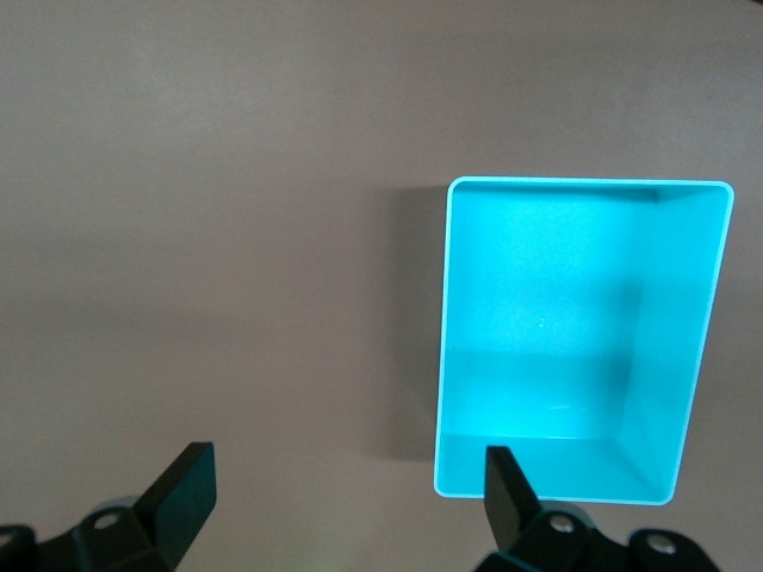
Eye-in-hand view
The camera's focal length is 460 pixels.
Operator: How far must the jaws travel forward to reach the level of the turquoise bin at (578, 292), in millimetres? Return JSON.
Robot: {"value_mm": 346}
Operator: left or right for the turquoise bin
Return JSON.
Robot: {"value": "right"}
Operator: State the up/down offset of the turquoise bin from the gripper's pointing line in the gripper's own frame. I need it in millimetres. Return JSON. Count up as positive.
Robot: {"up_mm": 14}
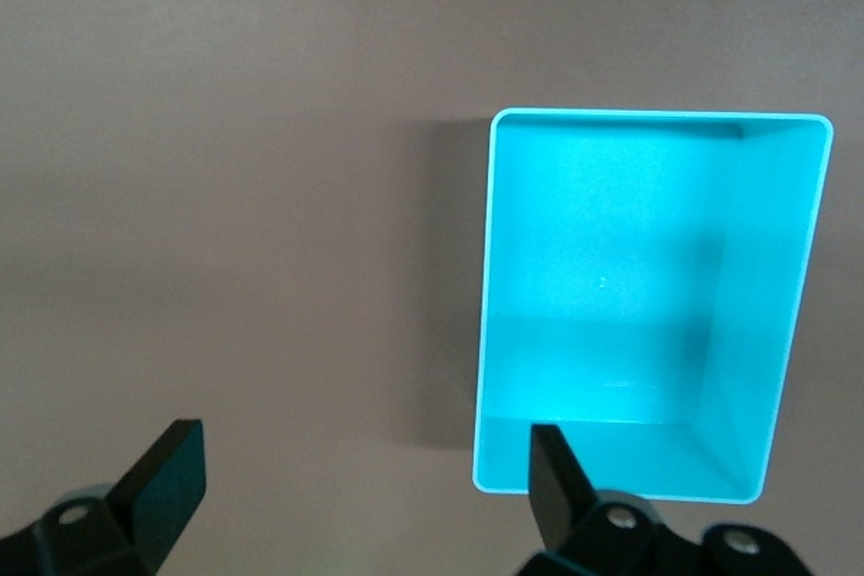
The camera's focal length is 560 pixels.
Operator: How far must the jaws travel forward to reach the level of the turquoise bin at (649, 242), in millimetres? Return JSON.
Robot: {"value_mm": 347}
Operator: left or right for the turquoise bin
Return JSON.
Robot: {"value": "right"}
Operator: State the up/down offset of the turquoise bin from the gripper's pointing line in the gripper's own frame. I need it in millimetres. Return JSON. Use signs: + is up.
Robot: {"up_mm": 12}
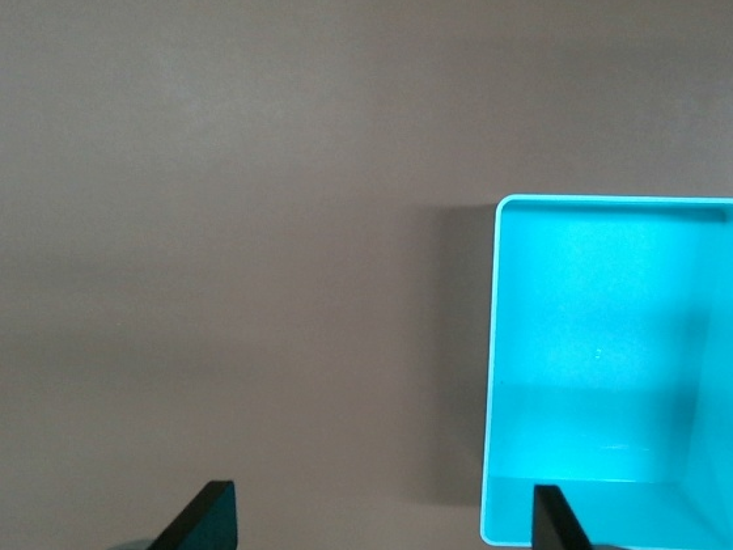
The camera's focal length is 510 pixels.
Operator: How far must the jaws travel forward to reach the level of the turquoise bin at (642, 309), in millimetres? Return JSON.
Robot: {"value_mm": 345}
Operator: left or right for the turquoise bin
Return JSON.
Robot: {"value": "right"}
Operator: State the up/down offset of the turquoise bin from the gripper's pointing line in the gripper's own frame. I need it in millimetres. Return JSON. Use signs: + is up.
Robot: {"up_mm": 21}
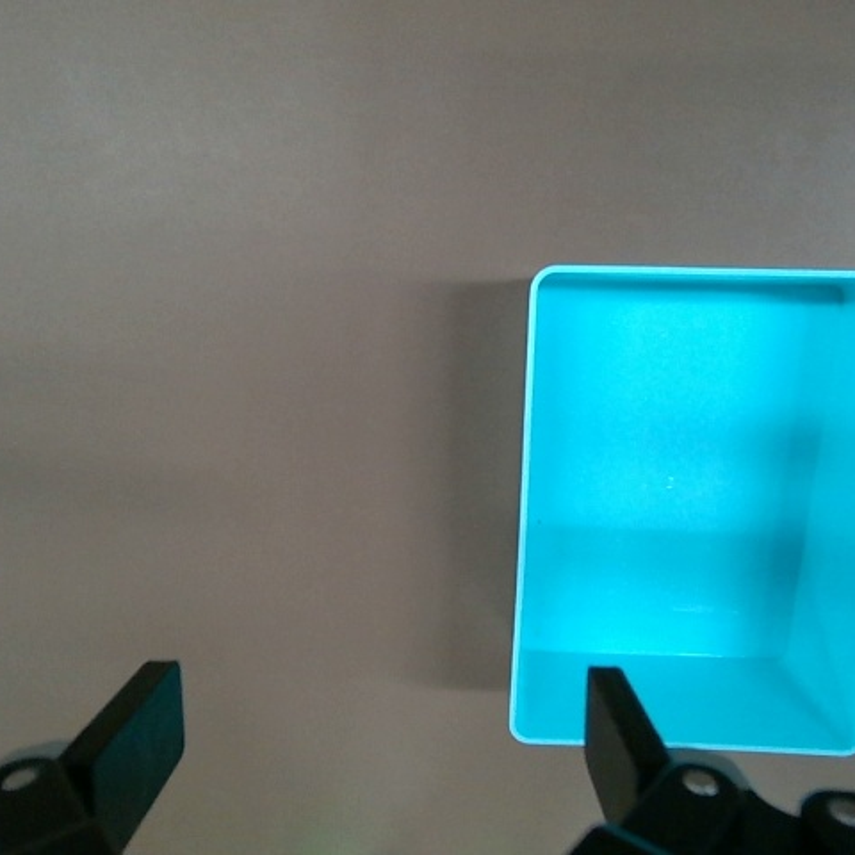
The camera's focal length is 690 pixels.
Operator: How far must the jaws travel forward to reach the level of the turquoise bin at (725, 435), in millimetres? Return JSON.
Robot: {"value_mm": 347}
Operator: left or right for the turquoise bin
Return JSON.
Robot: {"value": "right"}
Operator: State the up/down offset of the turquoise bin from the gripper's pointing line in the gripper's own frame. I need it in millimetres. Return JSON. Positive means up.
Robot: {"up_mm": 16}
